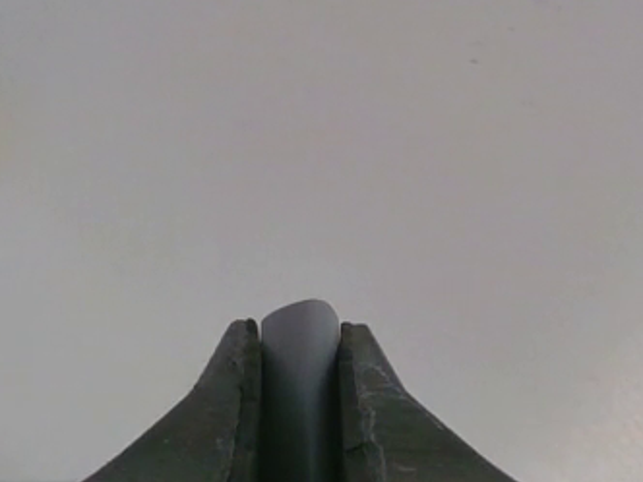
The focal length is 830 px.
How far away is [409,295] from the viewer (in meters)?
0.346

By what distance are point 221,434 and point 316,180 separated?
0.258 meters

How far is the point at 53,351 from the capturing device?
0.335 m

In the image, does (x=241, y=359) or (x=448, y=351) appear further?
(x=448, y=351)

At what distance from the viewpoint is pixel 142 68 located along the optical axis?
1.130ft

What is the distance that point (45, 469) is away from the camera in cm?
33.1

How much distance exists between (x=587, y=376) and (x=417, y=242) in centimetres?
9.1

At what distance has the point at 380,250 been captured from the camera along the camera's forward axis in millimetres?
346

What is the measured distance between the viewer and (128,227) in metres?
0.340

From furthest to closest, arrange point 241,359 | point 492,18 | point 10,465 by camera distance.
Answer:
point 492,18 > point 10,465 > point 241,359

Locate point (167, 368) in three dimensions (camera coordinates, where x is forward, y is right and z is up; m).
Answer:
(0.338, -0.063, -0.052)

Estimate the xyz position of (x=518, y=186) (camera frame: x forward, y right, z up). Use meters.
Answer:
(0.352, 0.083, 0.023)

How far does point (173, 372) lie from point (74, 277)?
5.6 centimetres

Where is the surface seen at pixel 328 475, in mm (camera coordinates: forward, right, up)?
(116, 1, -33)

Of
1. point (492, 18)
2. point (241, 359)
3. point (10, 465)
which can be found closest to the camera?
point (241, 359)

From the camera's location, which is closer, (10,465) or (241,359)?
(241,359)

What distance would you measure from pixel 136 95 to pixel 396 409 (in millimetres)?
269

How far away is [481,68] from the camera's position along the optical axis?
1.163ft

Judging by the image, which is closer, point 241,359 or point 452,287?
point 241,359

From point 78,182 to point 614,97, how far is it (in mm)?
229

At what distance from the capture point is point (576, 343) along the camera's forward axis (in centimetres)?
35.0

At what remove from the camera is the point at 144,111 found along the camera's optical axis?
343 mm

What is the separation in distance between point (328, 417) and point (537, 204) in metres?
0.252
